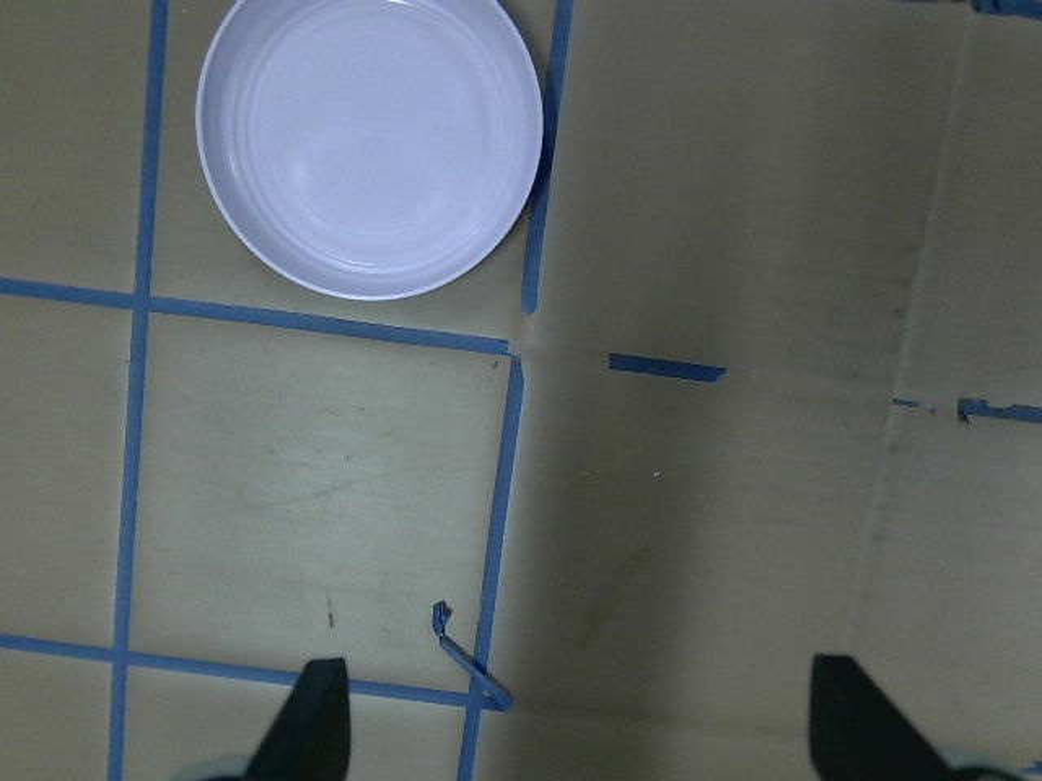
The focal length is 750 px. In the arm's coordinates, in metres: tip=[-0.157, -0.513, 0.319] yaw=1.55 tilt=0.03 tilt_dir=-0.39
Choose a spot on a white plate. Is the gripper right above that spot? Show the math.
White plate: at (370, 143)
Spot straight below the gripper: (550, 415)
Offset right in the picture ≈ -0.107 m
Offset up in the picture ≈ 0.168 m
Picture right, in the arm's axes = (cos(yaw), sin(yaw)) = (cos(1.55), sin(1.55)) = (0.021, 1.000)
Picture up, in the arm's axes = (-sin(yaw), cos(yaw)) = (-1.000, 0.021)
Move = offset right × picture right + offset up × picture up = -0.107 × (0.021, 1.000) + 0.168 × (-1.000, 0.021) = (-0.170, -0.103) m
New position = tip + move = (-0.157, -0.513) + (-0.170, -0.103) = (-0.327, -0.616) m
Distance to move = √((-0.170)² + (-0.103)²) = 0.199 m
Lined up (within 0.02 m)? 0.199 ≥ 0.02, so no
